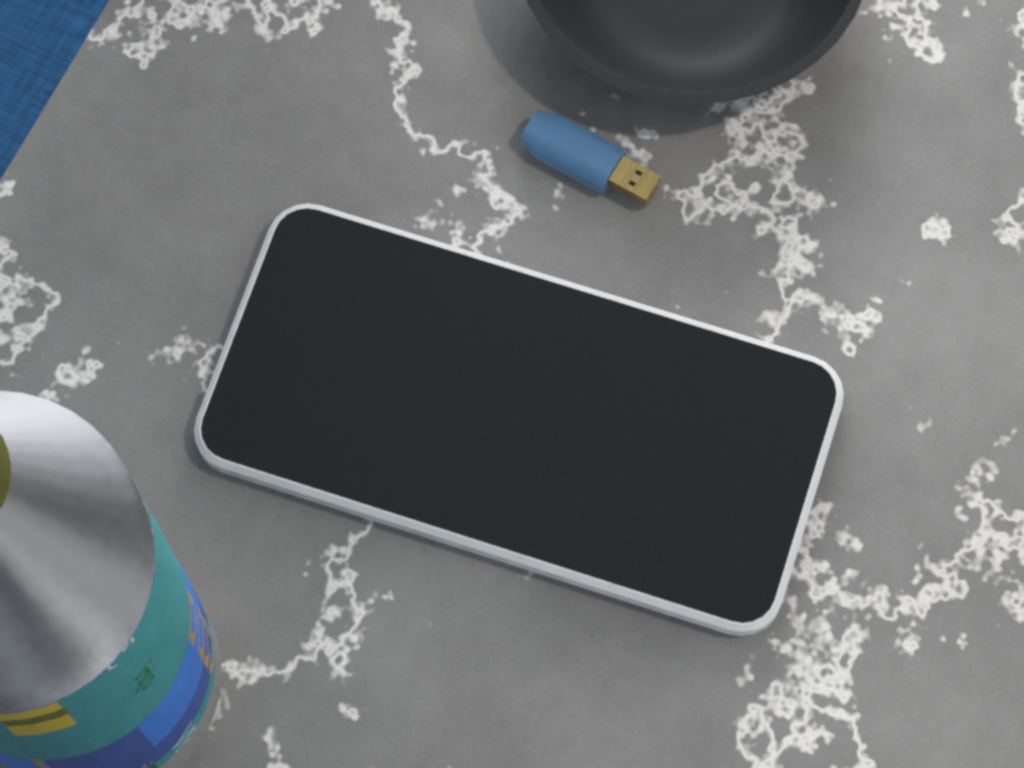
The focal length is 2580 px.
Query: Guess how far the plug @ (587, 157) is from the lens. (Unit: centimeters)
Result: 69.2
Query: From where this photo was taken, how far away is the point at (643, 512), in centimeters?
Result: 66.3
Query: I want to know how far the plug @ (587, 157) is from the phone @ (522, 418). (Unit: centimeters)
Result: 7.5
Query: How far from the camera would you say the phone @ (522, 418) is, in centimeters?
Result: 67.1
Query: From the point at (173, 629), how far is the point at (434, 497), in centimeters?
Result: 10.8
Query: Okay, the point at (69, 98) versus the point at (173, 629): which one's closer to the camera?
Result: point at (173, 629)
